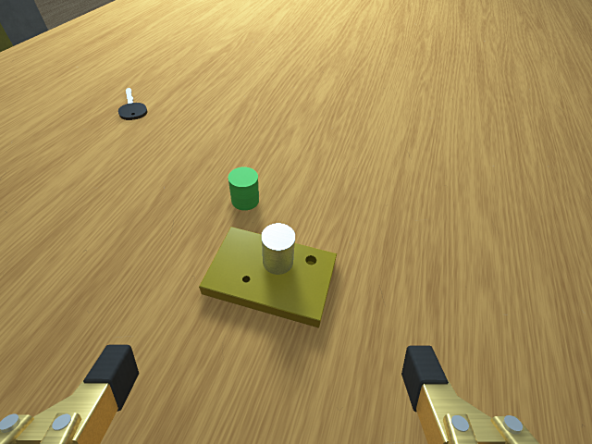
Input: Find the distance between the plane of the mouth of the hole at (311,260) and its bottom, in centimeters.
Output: 0.7
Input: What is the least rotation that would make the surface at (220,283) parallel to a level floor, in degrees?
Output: 0
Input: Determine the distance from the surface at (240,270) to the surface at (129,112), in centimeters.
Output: 23.6
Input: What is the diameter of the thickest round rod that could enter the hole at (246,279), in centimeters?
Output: 0.5
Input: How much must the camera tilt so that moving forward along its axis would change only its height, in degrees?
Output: 40
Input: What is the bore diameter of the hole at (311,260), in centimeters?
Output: 0.8
